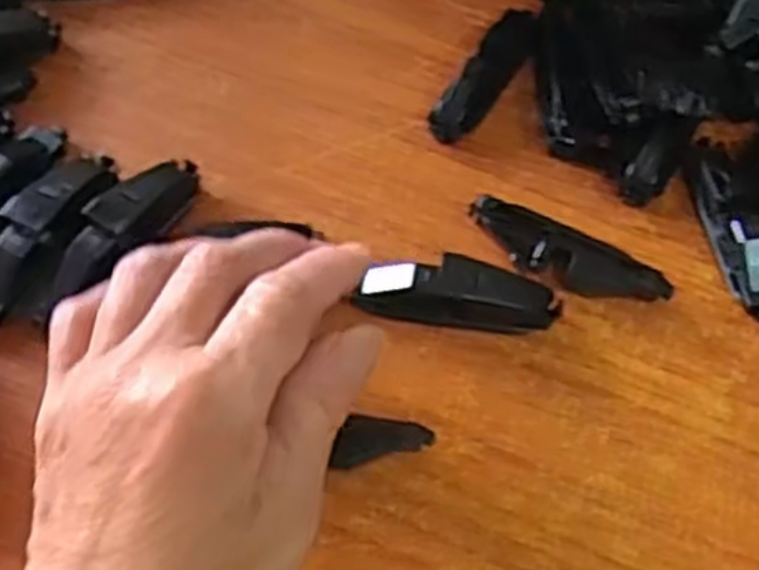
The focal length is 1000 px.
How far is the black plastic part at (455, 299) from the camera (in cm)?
36.8
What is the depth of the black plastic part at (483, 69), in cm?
42.2
